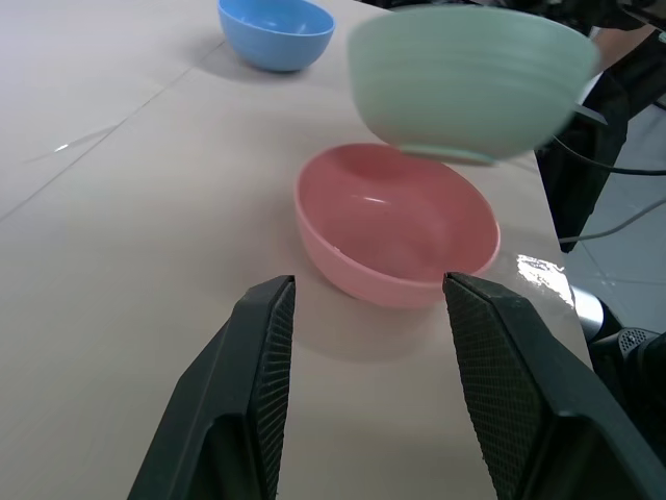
(1) Seen from the camera, which is farther off, the point at 498,115 or the point at 624,100?
(a) the point at 498,115
(b) the point at 624,100
Solution: b
(2) Tell me the distance from the camera to the point at 443,110.
(a) 10.1 centimetres
(b) 4.8 centimetres
(c) 20.9 centimetres
Solution: c
(3) The point at 607,115 is less than 200 centimetres from camera, true?
(a) No
(b) Yes
Solution: b
